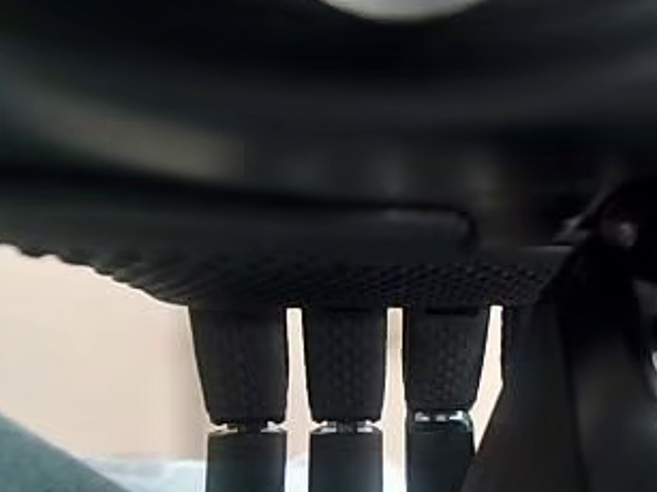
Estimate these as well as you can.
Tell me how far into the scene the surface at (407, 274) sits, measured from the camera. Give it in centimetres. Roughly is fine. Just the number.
9
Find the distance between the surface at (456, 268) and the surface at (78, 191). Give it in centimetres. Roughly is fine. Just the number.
4
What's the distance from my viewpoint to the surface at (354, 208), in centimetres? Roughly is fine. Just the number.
7
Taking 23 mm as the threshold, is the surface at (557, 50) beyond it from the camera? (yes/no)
Yes
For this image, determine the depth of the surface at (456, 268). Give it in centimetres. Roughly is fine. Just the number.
8
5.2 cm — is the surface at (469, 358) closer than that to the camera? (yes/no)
No
